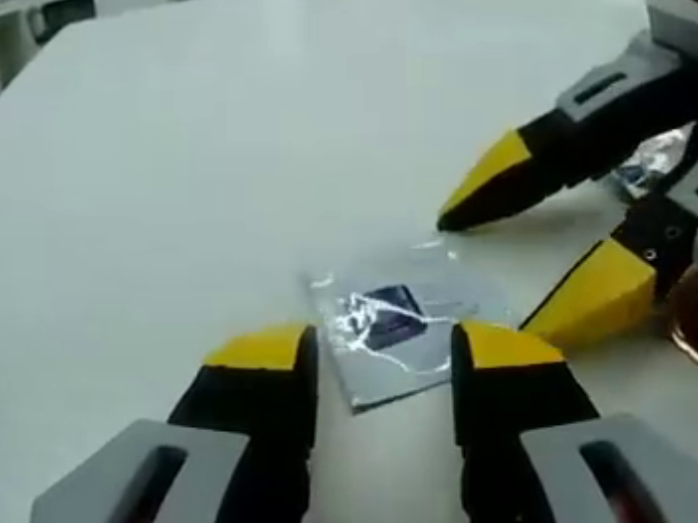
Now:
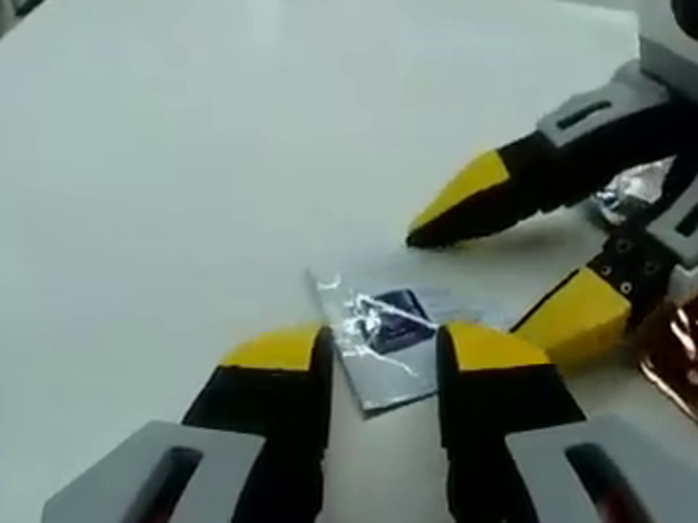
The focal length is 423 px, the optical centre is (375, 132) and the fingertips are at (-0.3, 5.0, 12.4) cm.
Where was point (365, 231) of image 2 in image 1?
[381, 225]
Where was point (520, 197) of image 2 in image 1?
[542, 175]
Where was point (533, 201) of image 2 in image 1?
[558, 177]
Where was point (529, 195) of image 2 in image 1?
[552, 172]
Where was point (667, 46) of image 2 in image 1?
[672, 12]
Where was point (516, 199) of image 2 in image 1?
[539, 177]
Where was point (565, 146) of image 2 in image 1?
[584, 120]
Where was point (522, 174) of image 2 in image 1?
[542, 152]
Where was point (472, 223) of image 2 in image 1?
[498, 204]
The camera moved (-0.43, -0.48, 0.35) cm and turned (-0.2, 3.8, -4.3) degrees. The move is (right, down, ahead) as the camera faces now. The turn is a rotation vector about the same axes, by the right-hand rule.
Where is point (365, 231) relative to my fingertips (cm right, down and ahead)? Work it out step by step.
In image 1: (381, 225)
Lens distortion: too large to triangulate
Depth by eye ≈ 16.4 cm
Right of the camera = (x - centre x) · depth / focal length = (365 - 375) · 16.4 / 423 = -0.4 cm
Down from the camera = (y - centre y) · depth / focal length = (231 - 132) · 16.4 / 423 = 3.8 cm
From the fingertips = (right, down, depth) - fingertips = (-0.4, 3.8, 16.4) - (-0.3, 5.0, 12.4) = (-0.1, -1.2, 4.0) cm
Between the fingers? no
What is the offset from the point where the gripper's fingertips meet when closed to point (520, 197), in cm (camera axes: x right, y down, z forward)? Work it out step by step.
In image 1: (542, 175)
Lens distortion: too large to triangulate
Depth by eye ≈ 15.4 cm
Right of the camera ≈ 5.5 cm
Down from the camera ≈ 2.5 cm
From the fingertips = (right, down, depth) - fingertips = (5.5, 2.5, 15.4) - (-0.3, 5.0, 12.4) = (5.8, -2.5, 3.0) cm
Between the fingers? no
